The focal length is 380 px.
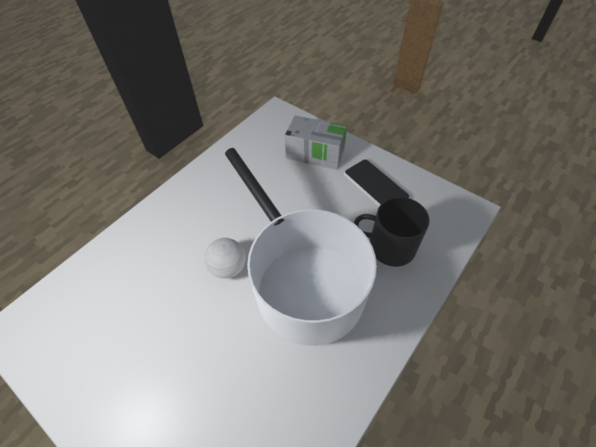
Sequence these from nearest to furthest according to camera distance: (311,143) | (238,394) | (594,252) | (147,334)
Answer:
(238,394) → (147,334) → (311,143) → (594,252)

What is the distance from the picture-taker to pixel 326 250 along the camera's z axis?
29.00 inches

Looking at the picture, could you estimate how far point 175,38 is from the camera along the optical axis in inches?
72.02

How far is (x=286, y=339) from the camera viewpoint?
2.095 feet

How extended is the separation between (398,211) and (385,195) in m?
0.092

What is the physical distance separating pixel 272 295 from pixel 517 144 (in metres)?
2.027

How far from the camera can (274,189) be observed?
0.832 metres

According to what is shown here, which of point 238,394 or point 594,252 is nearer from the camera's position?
point 238,394

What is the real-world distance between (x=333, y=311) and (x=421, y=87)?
2.193 metres

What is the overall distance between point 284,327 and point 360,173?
1.320 feet

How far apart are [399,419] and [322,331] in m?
1.012

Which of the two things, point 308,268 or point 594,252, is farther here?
point 594,252

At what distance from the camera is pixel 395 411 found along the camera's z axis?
1.385 meters

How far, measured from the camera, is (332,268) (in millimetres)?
714

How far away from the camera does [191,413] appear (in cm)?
58.1

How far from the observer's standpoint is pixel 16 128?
231.2 centimetres

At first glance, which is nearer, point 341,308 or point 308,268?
point 341,308

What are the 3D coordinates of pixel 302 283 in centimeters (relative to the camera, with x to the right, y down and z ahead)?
(0.9, 10.9, 69.8)

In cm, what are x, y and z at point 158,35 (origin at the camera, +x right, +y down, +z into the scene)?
(-63.7, -85.8, 175.0)

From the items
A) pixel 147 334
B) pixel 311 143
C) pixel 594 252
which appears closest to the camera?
pixel 147 334

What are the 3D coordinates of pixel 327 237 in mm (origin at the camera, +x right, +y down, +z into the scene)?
(54, 25, 707)

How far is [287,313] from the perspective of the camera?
2.184ft

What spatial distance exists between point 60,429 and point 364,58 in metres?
2.671
